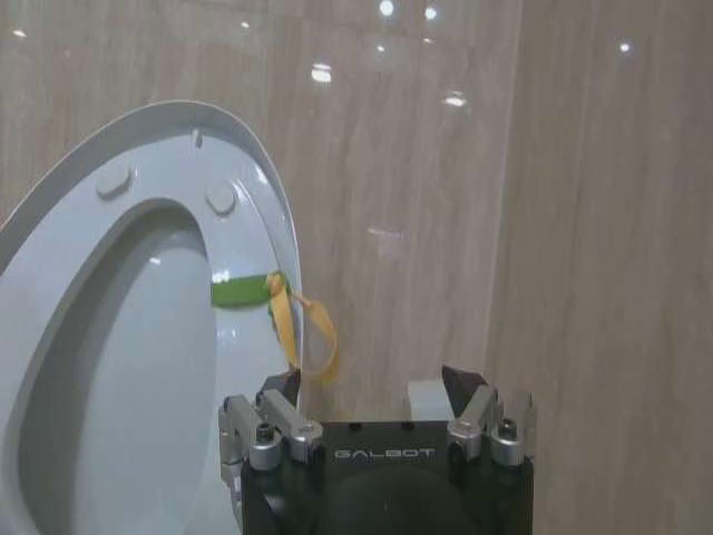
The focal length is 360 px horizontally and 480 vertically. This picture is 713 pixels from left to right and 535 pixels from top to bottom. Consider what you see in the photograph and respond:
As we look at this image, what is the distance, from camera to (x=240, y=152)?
0.441 metres

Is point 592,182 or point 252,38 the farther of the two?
point 252,38

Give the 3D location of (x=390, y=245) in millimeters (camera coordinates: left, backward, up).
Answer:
(-61, -691, 45)

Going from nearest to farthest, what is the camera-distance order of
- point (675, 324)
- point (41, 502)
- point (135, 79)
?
1. point (675, 324)
2. point (41, 502)
3. point (135, 79)

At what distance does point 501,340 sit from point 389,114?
37.4 cm

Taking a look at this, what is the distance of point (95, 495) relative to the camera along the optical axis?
1.312ft

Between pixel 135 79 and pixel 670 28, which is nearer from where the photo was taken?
pixel 670 28

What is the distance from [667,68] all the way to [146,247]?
1.843 feet

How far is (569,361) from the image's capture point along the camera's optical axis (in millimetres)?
428

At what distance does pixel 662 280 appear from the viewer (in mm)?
309

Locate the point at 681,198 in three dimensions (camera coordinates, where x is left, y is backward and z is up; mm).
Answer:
(-270, -299, 50)

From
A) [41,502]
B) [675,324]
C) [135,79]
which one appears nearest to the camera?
[675,324]

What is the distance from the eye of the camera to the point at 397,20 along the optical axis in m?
0.686

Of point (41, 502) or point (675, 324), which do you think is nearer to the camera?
point (675, 324)

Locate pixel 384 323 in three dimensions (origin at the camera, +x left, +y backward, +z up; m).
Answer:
(-0.050, -0.687, -0.066)

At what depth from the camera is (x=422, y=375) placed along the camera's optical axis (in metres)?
0.680

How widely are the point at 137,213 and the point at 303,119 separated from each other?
0.355 metres

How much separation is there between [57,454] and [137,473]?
0.087m

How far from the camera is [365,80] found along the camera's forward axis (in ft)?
2.264

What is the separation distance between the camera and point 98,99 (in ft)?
2.219

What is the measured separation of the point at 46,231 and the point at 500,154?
2.295 feet

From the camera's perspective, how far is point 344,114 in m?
0.692

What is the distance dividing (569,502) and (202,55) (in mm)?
786
